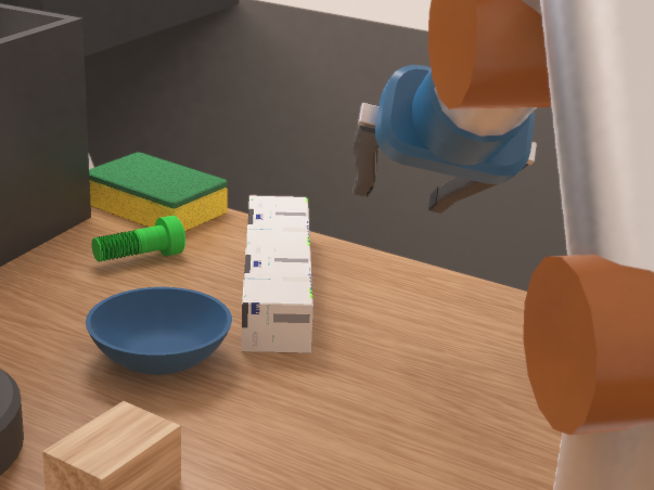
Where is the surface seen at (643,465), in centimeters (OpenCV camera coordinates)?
(12.7, 8.8, 46.7)

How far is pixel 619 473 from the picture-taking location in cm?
47.0

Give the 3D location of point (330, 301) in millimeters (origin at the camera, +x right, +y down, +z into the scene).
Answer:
(2, 42, 868)

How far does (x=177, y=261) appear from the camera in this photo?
3.015ft

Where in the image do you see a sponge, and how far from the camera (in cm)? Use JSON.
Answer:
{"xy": [156, 191], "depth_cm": 96.9}

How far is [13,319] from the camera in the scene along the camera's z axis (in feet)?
2.69

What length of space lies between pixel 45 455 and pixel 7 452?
4.5cm

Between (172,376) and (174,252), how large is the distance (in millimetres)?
178

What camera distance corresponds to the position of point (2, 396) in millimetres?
664

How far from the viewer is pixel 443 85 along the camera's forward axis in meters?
0.57

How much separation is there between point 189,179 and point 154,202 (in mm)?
47

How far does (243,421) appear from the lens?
71.6 cm

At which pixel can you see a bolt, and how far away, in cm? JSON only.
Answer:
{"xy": [142, 241], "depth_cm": 90.4}

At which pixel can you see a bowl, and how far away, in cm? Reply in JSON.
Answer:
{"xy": [158, 329], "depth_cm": 80.4}

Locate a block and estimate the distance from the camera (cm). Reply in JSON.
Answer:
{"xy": [112, 467], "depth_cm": 60.4}

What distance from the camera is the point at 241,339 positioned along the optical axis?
809mm

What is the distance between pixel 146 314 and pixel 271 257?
10.1cm

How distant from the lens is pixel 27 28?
93.7cm
